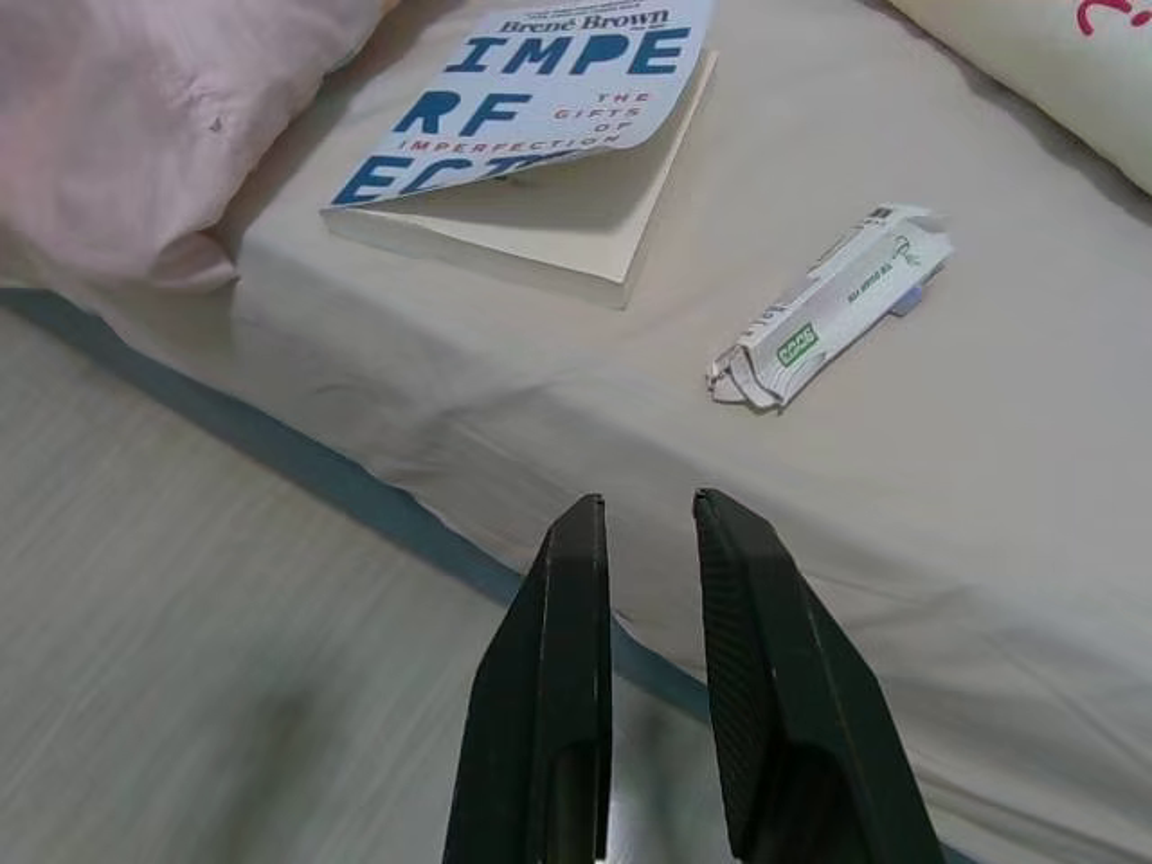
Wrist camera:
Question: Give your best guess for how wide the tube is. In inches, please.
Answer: 1.3in

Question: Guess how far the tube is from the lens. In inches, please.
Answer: 11.7in

